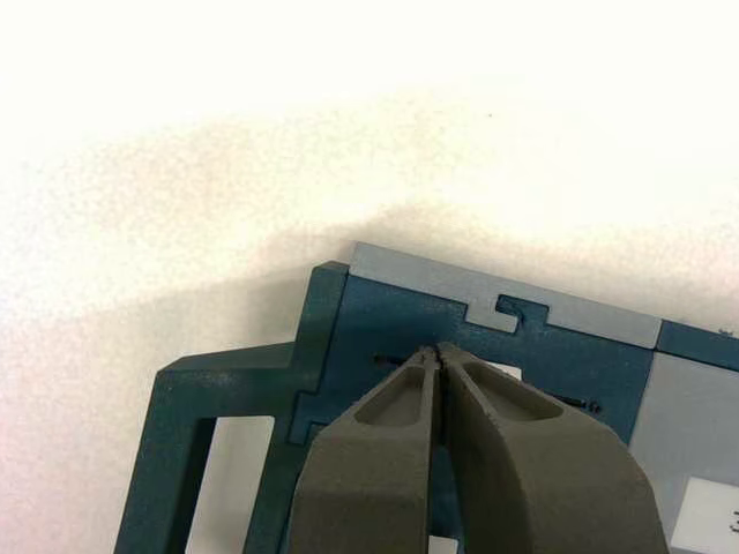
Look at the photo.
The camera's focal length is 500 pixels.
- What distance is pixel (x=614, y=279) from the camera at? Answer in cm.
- 23.6 cm
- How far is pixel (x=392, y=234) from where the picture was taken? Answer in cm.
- 23.2 cm
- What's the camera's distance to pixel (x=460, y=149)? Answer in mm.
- 229 mm
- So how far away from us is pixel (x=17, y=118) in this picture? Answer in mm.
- 224 mm
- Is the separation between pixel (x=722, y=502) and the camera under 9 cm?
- no
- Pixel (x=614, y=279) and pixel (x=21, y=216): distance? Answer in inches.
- 10.7 in
